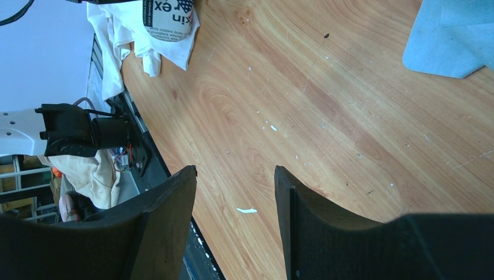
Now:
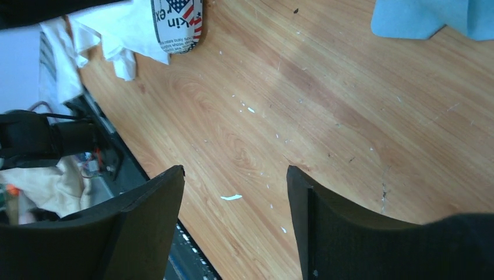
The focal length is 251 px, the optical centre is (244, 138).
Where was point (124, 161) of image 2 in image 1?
[152, 160]
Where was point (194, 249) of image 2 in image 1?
[207, 255]
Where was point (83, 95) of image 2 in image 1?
[123, 94]
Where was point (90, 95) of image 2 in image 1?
[129, 94]
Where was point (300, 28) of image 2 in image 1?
[329, 53]
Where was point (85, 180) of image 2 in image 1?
[116, 173]
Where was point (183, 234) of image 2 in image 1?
[198, 238]
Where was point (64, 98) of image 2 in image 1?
[107, 95]
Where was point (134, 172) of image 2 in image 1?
[160, 171]
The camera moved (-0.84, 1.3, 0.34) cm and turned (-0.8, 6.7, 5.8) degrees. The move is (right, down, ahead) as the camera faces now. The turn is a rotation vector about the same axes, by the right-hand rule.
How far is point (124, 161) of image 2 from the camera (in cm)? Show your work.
Match in image 1: (152, 160)
Lens distortion: small
Corrected for the turn = (152, 160) rotated by (0.8, -6.7, -5.8) degrees = (120, 169)
Disparity in y = 169 - 161 = 8 px, too small to triangulate
Depth by eye ~ 43.6 cm
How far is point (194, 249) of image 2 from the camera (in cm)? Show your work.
Match in image 1: (207, 255)
Lens distortion: small
Corrected for the turn = (207, 255) rotated by (0.8, -6.7, -5.8) degrees = (189, 258)
Disparity in y = 258 - 249 = 9 px, too small to triangulate
Depth by eye ~ 35.6 cm
